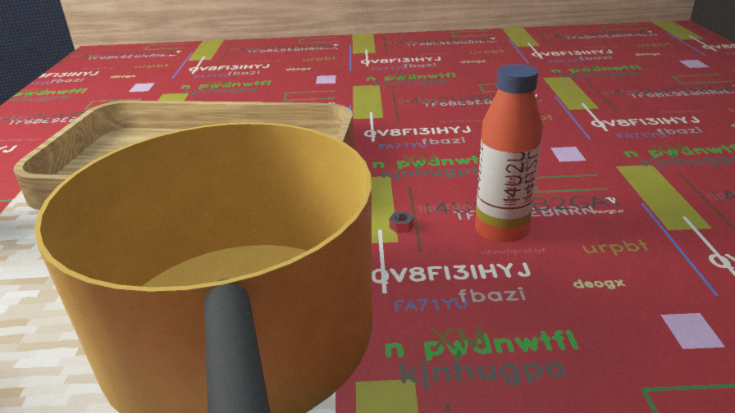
Query: What's the straight distance from the surface at 221,306 over to the pot at 210,234?
(A) 0.235 metres
(B) 0.158 metres
(C) 0.349 metres
Result: A
Query: Along the viewing direction, how far away is the pot at 210,234?
(A) 0.168 metres
(B) 0.240 metres
(C) 0.490 metres
(D) 0.343 metres
Result: C
Query: By how much does the camera's distance to the surface at 217,29 exceed its distance to the surface at 499,73?
(A) 0.615 metres
(B) 0.417 metres
Result: A
Query: From the camera, how far is the bottle at 509,156?
(A) 0.308 metres
(B) 0.461 metres
Result: B
Query: closer to camera: the surface at 353,172 or the nut at 401,222?
(A) the surface at 353,172
(B) the nut at 401,222
Result: A
